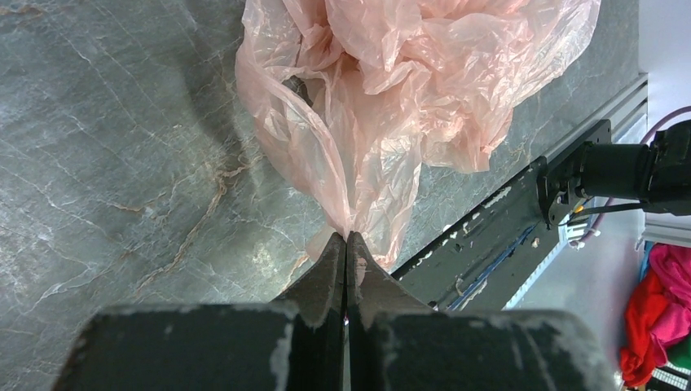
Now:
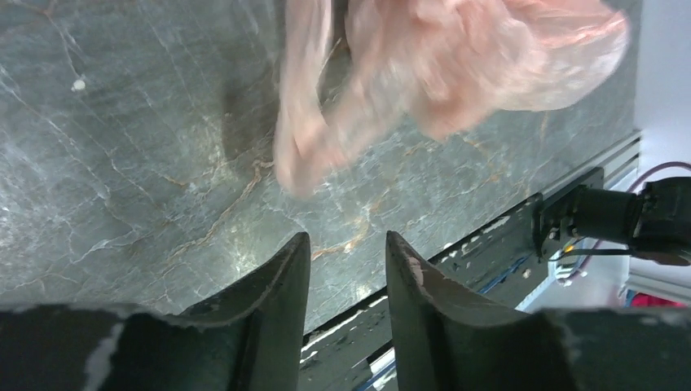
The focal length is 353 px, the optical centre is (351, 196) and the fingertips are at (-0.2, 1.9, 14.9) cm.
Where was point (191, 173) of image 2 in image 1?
[145, 196]
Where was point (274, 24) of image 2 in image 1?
[213, 13]
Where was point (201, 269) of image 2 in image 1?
[175, 296]
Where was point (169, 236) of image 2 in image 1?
[132, 268]
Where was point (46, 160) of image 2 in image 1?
out of view
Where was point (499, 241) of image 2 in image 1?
[502, 214]
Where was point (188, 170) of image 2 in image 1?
[141, 194]
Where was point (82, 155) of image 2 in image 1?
[11, 196]
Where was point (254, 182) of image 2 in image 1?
[220, 195]
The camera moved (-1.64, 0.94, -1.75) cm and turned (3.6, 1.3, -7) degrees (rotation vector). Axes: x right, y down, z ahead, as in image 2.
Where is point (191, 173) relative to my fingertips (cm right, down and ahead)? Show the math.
In image 1: (145, 196)
Lens distortion: small
Without the rotation = (145, 196) rotated by (-3.6, -1.3, 7) degrees = (134, 192)
Disparity in x = 134 − 191 = -57 px
Pixels from centre = 134 − 351 = -217 px
Depth = (focal length × move right − pixels from centre × move ahead) ÷ disparity = (353 × (-1.64) − (-217) × (-1.75)) ÷ (-57) = (-578.92 − 379.75) ÷ (-57) = -958.67 ÷ (-57) = 16.8 cm
Right of the camera = (x − centre x) × depth ÷ focal length = (191 − 351) × 16.8 ÷ 353 = -7.6 cm
Down from the camera = (y − centre y) × depth ÷ focal length = (173 − 196) × 16.8 ÷ 353 = -1.1 cm
From the fingertips = (right, down, depth) − fingertips = (-7.6, -1.1, 16.8) − (-0.2, 1.9, 14.9) = (-7.4, -3.0, 1.9) cm
Between the fingers? no
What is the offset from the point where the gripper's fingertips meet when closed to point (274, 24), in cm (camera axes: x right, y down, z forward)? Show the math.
In image 1: (213, 13)
Lens distortion: small
Without the rotation = (213, 13) rotated by (-3.6, -1.3, 7) degrees = (230, 24)
Disparity in x = 230 − 274 = -44 px
Pixels from centre = 230 − 351 = -121 px
Depth = (focal length × move right − pixels from centre × move ahead) ÷ disparity = (353 × (-1.64) − (-121) × (-1.75)) ÷ (-44) = (-578.92 − 211.75) ÷ (-44) = -790.67 ÷ (-44) = 18.0 cm
Right of the camera = (x − centre x) × depth ÷ focal length = (274 − 351) × 18.0 ÷ 353 = -3.9 cm
Down from the camera = (y − centre y) × depth ÷ focal length = (24 − 196) × 18.0 ÷ 353 = -8.8 cm
From the fingertips = (right, down, depth) − fingertips = (-3.9, -8.8, 18.0) − (-0.2, 1.9, 14.9) = (-3.7, -10.7, 3.1) cm
Between the fingers? no
